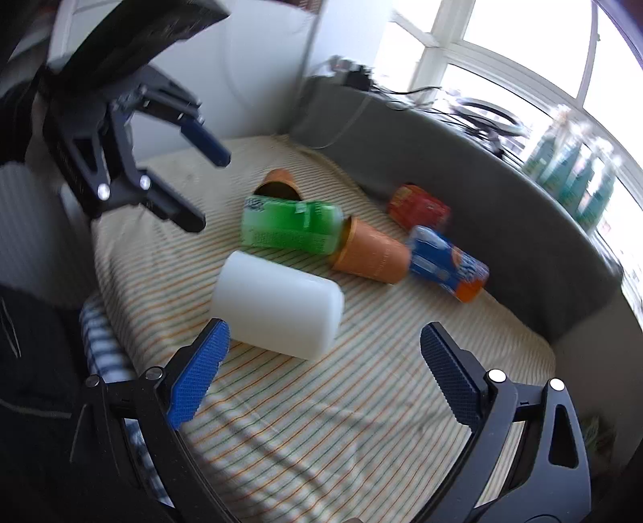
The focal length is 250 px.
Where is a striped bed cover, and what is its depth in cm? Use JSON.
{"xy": [356, 433], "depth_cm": 16.3}
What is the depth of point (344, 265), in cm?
26.9
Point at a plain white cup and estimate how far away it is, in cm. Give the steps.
Pixel: (275, 307)
Edge pixels: (214, 288), (338, 327)
Apparent size = sqrt((338 - 214)**2 + (327 - 288)**2) = 130 px
Actual size ~ 9.3 cm
Depth = focal length * actual size / apparent size = 250 * 9.3 / 130 = 17.9 cm
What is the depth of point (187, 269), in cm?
24.1
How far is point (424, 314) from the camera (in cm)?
28.2
